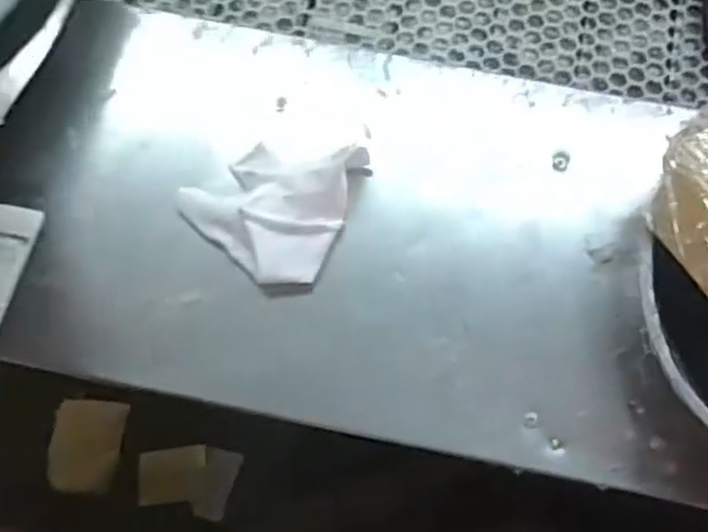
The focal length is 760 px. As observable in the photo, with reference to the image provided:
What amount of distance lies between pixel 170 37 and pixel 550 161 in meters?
0.27

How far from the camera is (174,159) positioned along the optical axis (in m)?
0.50

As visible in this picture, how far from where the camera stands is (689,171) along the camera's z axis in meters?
0.38

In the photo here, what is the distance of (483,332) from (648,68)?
0.757ft

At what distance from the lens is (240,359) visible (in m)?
0.46

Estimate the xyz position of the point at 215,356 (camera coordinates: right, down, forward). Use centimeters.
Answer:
(-7.6, 4.9, 46.2)

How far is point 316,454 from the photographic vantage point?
590mm

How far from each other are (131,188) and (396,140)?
0.547ft

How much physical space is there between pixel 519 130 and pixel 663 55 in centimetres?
13.7

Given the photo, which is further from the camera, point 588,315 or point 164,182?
point 164,182

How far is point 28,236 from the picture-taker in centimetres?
49.6

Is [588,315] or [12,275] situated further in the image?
[12,275]

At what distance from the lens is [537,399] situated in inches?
17.02

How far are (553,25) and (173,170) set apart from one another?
0.28 metres

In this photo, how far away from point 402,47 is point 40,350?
0.977 feet

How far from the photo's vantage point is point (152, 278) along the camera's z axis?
0.48 m

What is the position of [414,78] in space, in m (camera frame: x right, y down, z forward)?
(0.041, -0.126, 0.495)

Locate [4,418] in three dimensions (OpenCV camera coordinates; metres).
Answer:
(-0.471, 0.202, 1.167)

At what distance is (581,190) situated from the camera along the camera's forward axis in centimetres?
46.1

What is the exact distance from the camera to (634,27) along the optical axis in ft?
1.69
